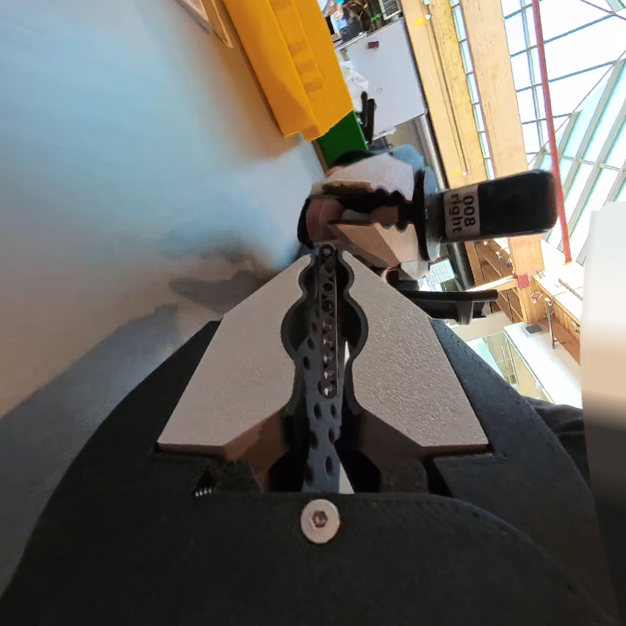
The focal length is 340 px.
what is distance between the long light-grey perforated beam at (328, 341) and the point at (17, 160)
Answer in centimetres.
12.8 cm

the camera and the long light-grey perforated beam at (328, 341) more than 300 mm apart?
no

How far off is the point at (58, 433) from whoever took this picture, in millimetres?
103 mm

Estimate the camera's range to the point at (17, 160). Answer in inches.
4.4 in

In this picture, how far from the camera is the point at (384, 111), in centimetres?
341.9 cm

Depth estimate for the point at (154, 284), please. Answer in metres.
0.152 m

